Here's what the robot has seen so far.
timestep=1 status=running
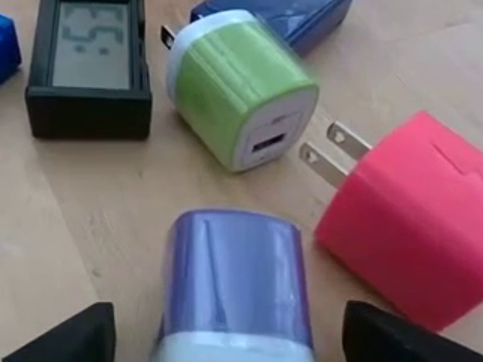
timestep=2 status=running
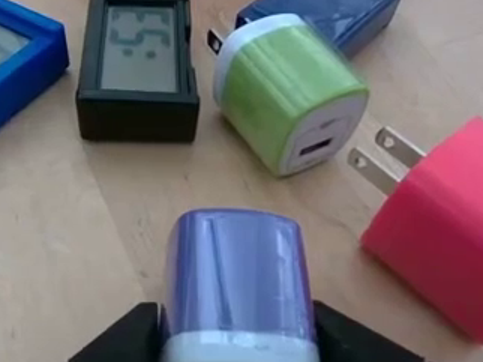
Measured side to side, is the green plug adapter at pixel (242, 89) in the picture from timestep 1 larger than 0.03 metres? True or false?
True.
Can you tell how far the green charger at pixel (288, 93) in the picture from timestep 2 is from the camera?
I'd say 0.124 metres.
